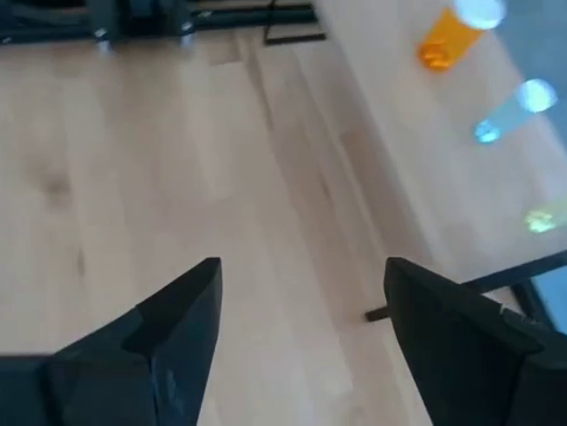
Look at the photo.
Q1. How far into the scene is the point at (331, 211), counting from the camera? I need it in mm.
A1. About 471 millimetres from the camera.

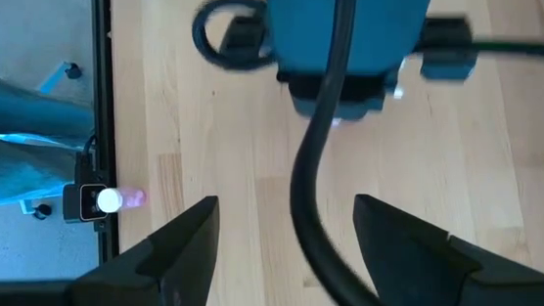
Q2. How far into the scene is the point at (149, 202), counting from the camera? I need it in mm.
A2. About 408 millimetres from the camera.

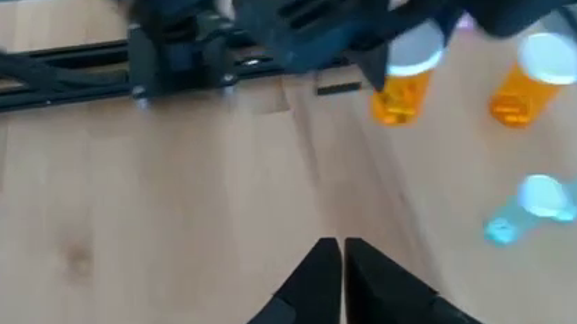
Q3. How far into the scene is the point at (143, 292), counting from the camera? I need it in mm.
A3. About 435 millimetres from the camera.

